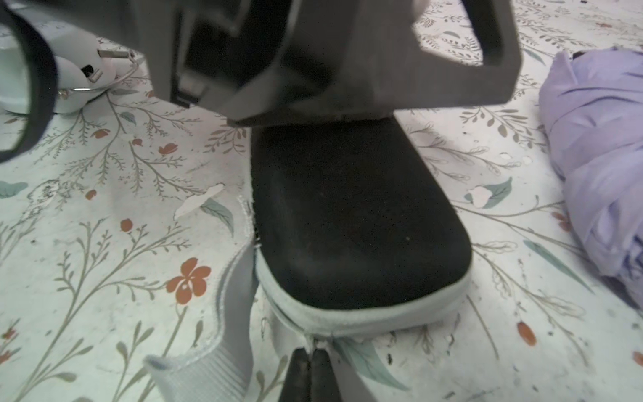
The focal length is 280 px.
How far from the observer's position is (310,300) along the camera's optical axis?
3.42 inches

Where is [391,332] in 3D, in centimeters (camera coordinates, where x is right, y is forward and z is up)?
(2.7, 10.9, -4.7)

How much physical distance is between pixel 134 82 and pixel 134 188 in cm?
13.9

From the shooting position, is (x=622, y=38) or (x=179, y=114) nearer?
(x=179, y=114)

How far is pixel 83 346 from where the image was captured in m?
0.103

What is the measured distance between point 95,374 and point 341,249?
0.098m

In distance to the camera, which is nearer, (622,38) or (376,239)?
(376,239)

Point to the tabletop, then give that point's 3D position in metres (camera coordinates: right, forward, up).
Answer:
(40, 264), at (-0.131, 0.125, -0.028)

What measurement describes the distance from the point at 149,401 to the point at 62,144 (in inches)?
7.14

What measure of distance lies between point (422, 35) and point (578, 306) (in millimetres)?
293

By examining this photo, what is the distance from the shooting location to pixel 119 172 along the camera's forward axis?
16.8cm

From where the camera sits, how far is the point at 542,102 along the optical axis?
190 millimetres

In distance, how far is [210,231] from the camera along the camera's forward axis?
0.140 metres

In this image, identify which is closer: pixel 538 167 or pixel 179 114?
pixel 538 167

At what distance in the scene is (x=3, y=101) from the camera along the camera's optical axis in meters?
0.199

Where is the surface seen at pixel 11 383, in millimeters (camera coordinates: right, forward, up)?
(-110, 94, -60)

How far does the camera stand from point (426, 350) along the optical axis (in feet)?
0.345

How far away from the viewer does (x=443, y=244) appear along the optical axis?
0.099 metres
